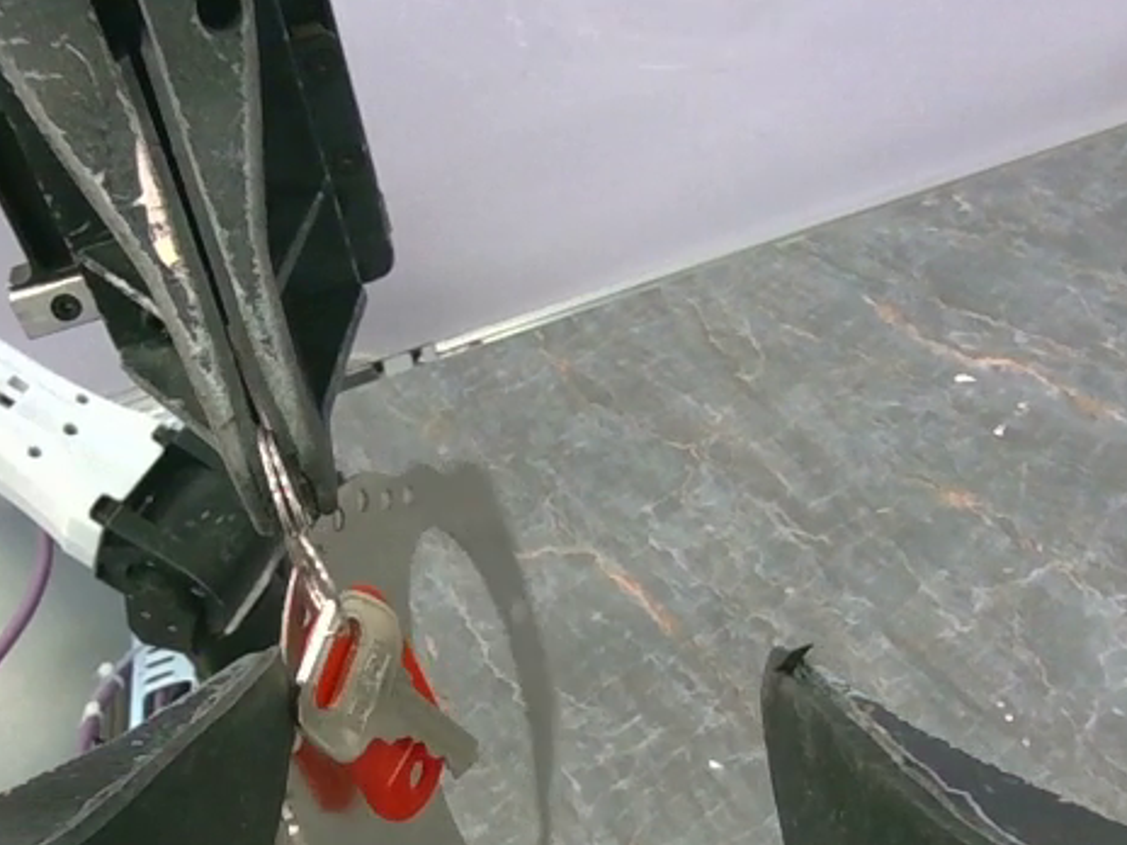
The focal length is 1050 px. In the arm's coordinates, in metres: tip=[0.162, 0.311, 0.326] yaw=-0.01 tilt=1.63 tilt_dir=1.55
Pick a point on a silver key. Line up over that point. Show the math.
Silver key: pixel (380, 710)
Spot straight below the gripper: below the picture
Error right in the picture ≈ -0.028 m
Error up in the picture ≈ 0.009 m
Picture right, in the arm's axes = (cos(yaw), sin(yaw)) = (cos(-0.01), sin(-0.01)) = (1.000, -0.010)
Picture up, in the arm's axes = (-sin(yaw), cos(yaw)) = (0.010, 1.000)
Move = error right × picture right + error up × picture up = -0.028 × (1.000, -0.010) + 0.009 × (0.010, 1.000) = (-0.028, 0.009) m
Target = tip + move = (0.162, 0.311) + (-0.028, 0.009) = (0.134, 0.320) m
Length of the move = √((-0.028)² + 0.009²) = 0.029 m
Lined up before the move (within 0.02 m)? 0.029 ≥ 0.02, so no
